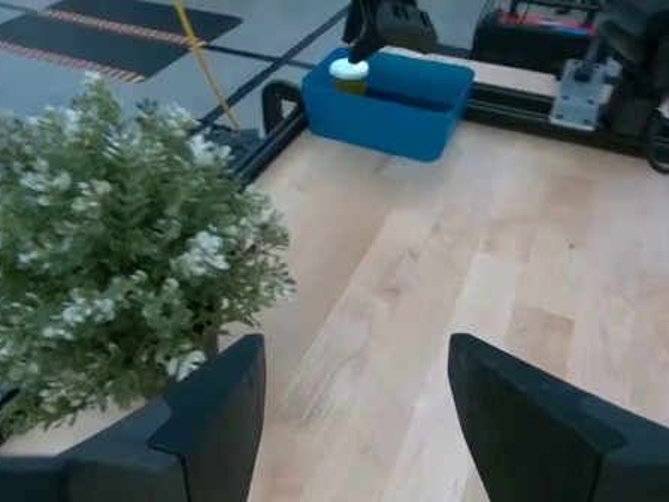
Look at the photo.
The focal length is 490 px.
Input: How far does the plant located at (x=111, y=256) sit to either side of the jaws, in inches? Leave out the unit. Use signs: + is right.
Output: -4.1
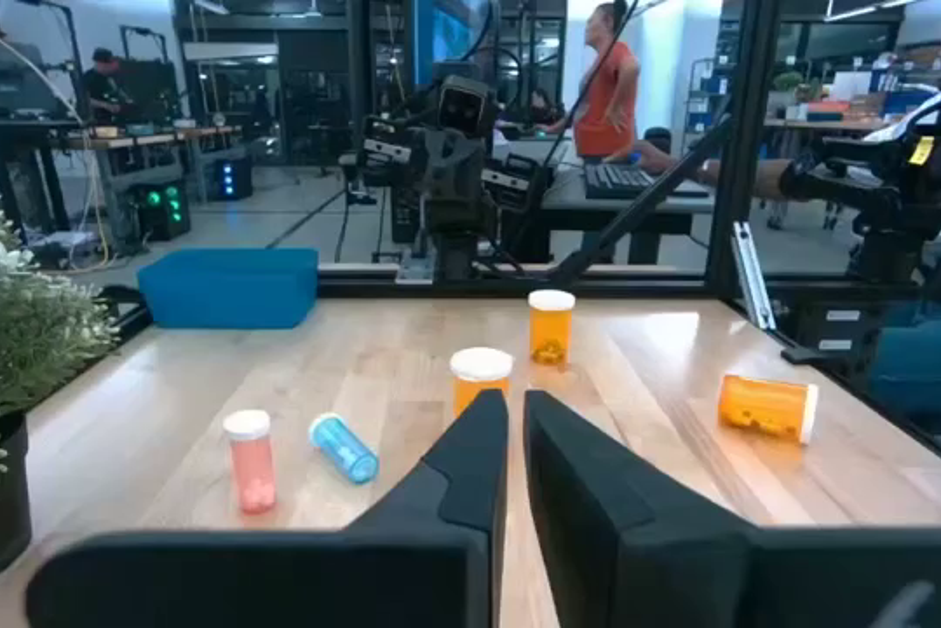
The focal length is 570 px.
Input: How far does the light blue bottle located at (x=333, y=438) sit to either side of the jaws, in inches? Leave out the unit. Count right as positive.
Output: -4.1
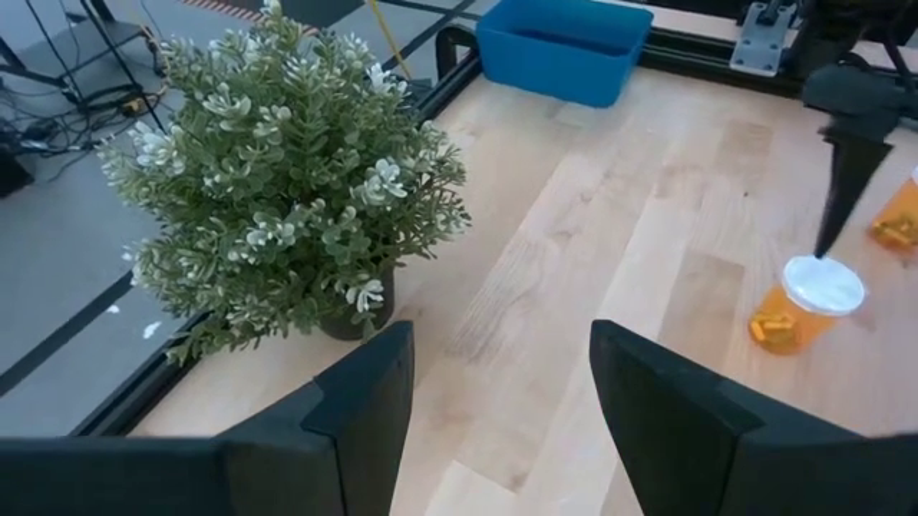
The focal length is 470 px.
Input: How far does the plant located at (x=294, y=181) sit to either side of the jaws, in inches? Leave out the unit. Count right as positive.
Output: -3.5
